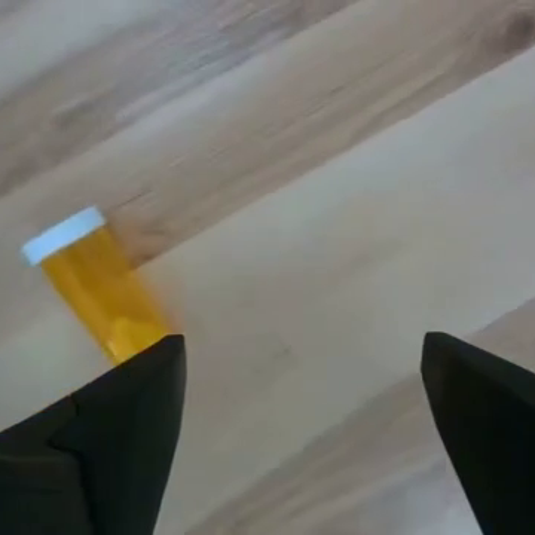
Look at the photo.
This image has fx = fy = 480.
Please estimate the fingertips' distance from the orange medicine bottle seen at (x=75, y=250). (Unit: mm) Just the number.
96

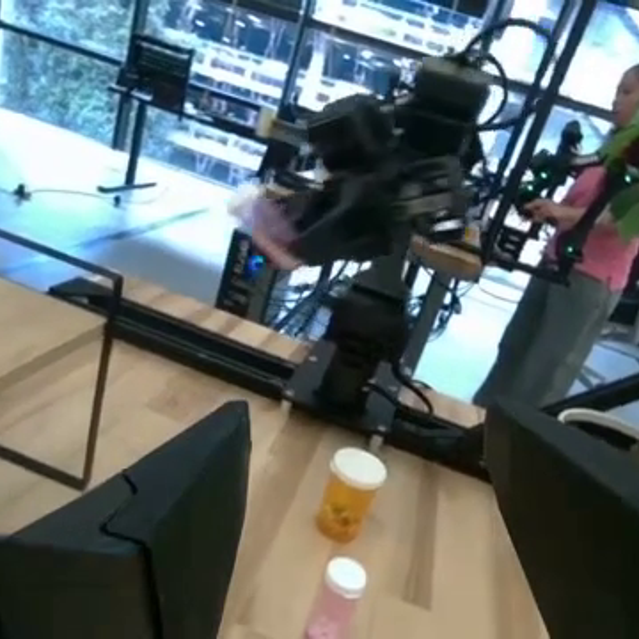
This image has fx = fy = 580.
Please estimate the fingertips' distance from the small pink medicine bottle. (Unit: mm) Just the number.
289

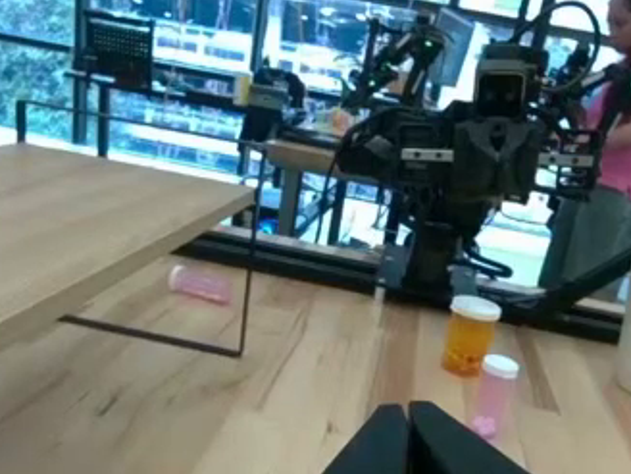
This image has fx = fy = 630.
Please estimate the fingertips' distance from the small pink medicine bottle seen at (x=501, y=370). (Unit: mm) Just the number.
369

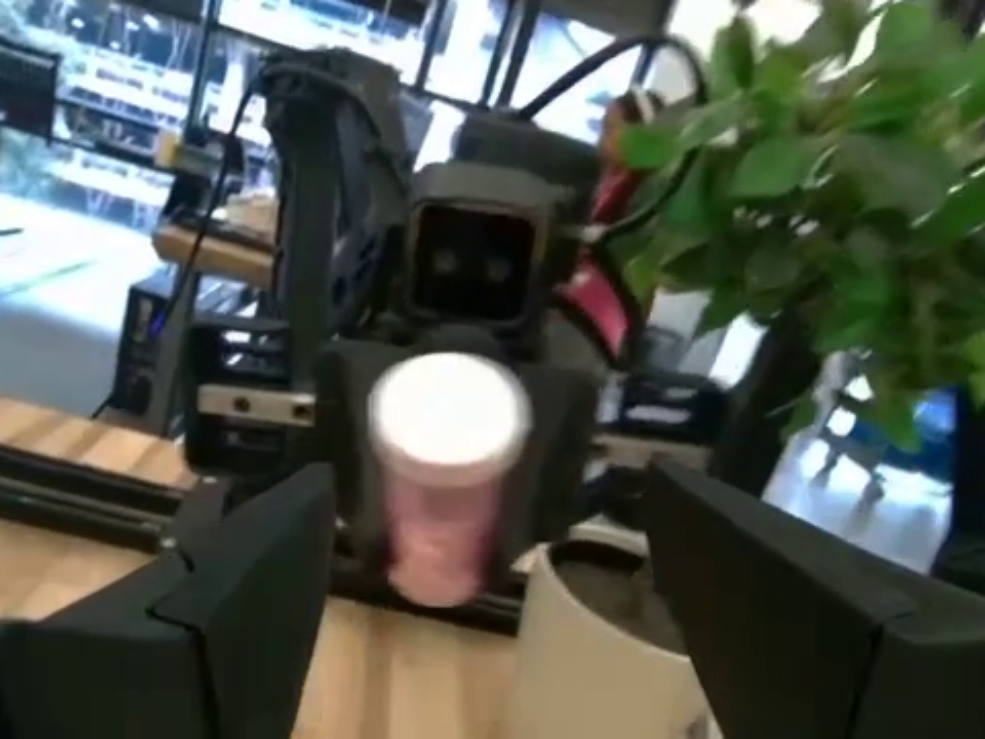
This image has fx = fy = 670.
Please estimate the fingertips' distance from the small pink medicine bottle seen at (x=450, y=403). (Unit: mm) Just the number.
17

